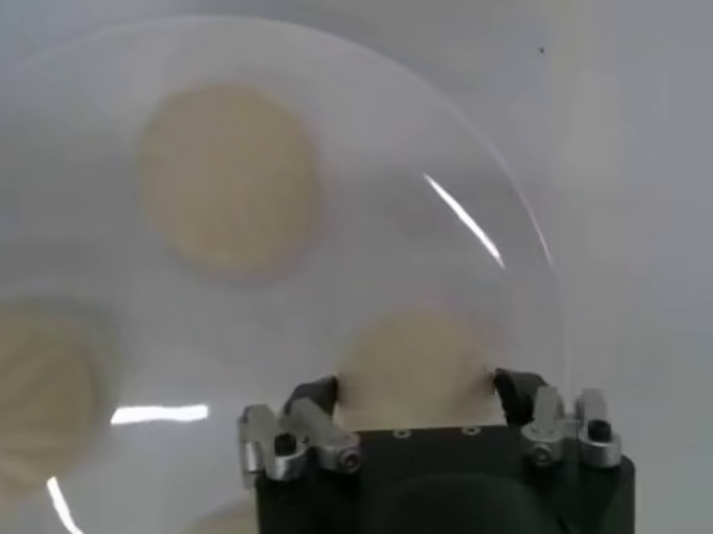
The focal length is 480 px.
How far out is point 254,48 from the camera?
0.761 feet

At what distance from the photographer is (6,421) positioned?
0.656 ft

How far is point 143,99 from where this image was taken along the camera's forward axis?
0.742 feet

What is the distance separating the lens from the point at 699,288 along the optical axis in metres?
0.294

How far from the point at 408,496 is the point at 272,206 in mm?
154

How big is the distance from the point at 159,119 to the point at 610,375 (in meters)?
0.281

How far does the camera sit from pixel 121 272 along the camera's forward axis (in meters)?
0.223

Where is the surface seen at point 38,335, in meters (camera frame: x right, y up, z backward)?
(-0.132, -0.029, -0.209)

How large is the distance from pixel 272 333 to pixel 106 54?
0.144 meters

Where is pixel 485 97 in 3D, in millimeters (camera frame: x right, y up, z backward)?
(77, 100, -279)

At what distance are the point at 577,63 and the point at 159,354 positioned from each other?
0.968 feet

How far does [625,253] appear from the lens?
0.286 metres

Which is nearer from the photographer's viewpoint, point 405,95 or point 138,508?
point 138,508

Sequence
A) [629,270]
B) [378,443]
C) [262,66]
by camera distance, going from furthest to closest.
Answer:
[629,270] > [262,66] > [378,443]

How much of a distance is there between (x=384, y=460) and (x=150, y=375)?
0.126 m

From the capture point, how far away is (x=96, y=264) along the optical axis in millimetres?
221

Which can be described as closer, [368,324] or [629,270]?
[368,324]

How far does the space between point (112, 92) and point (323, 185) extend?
0.101 metres

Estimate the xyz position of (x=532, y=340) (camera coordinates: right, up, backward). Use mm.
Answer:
(96, -40, -253)

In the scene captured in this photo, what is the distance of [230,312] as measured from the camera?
0.761ft

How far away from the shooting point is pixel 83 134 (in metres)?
0.221

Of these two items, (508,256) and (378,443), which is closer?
(378,443)

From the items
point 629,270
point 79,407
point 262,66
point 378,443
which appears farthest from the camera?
point 629,270
